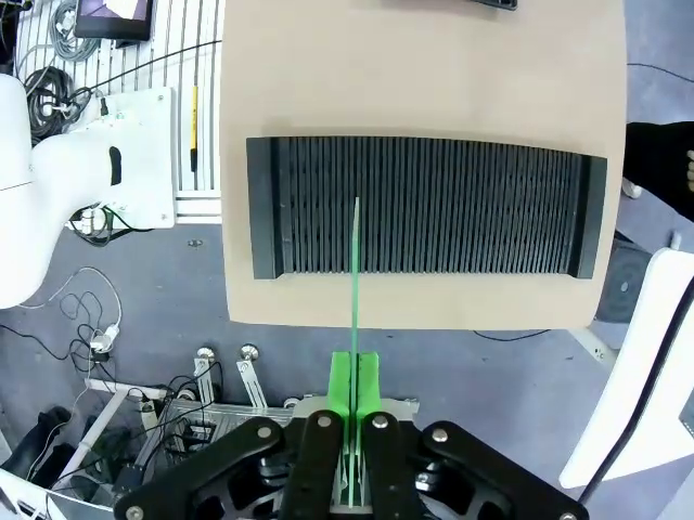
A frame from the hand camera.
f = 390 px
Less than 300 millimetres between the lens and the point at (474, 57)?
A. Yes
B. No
B
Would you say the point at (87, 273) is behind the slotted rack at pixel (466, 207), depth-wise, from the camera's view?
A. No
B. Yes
B
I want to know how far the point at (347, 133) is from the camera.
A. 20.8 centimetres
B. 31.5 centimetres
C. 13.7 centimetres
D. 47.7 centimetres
D
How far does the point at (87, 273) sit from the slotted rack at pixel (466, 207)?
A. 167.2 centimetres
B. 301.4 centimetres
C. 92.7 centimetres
A
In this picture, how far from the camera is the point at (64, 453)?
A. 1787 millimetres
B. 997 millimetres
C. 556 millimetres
A
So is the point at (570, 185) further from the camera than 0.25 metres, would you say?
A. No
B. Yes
B
